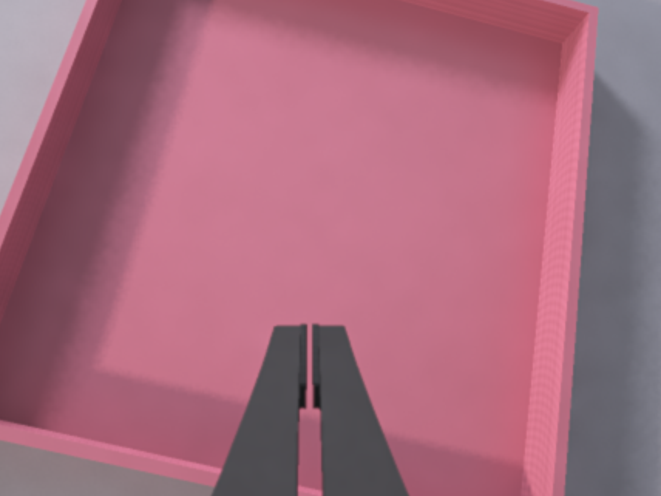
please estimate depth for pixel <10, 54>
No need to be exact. ~23 cm
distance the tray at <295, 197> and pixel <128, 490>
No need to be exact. ~12 cm
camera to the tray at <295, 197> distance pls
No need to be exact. ~23 cm
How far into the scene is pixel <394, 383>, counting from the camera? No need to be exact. ~21 cm
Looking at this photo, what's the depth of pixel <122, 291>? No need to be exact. ~21 cm
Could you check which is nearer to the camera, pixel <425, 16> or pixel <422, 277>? pixel <422, 277>
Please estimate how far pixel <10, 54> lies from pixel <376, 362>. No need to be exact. ~19 cm
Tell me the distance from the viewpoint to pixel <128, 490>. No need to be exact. ~19 cm
